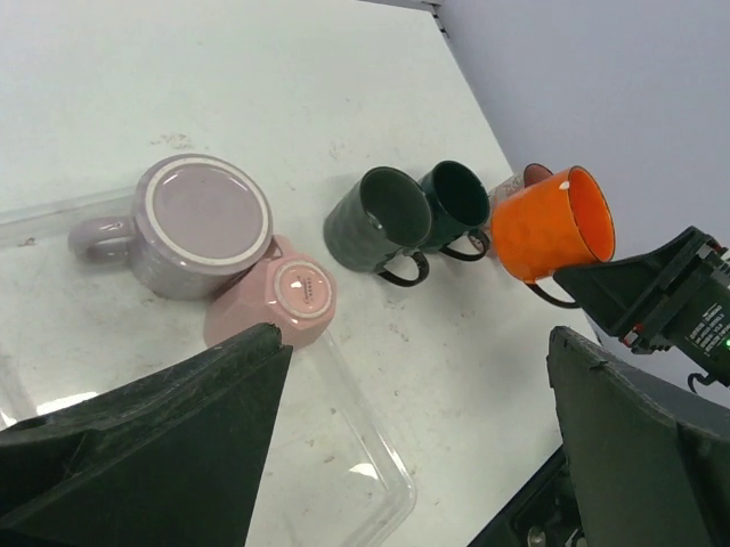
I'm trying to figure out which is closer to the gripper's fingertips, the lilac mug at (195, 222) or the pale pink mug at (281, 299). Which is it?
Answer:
pale pink mug
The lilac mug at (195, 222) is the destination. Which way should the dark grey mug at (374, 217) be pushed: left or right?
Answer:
left
